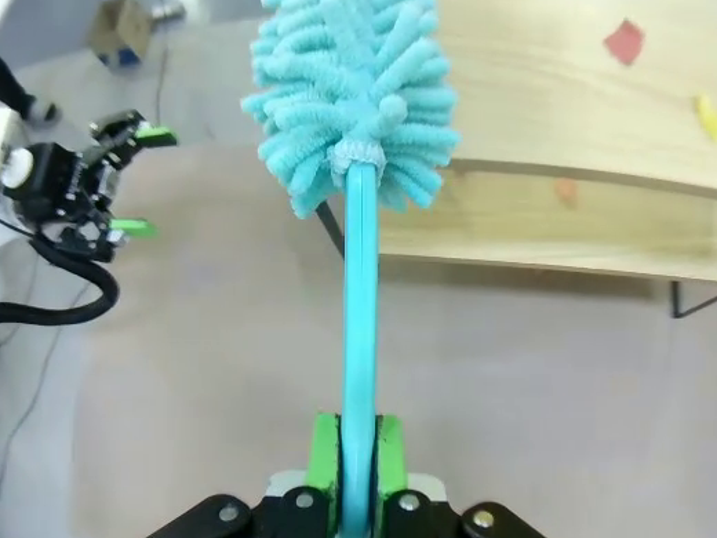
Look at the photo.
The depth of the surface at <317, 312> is 61.1 cm.
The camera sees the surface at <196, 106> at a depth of 170.9 cm.
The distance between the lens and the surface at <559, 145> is 25.7 cm.
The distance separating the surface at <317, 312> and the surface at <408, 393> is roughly 14.9 cm.
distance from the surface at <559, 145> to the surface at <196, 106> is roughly 169.3 cm
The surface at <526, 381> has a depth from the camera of 52.6 cm.
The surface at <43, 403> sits 148.4 cm from the camera.
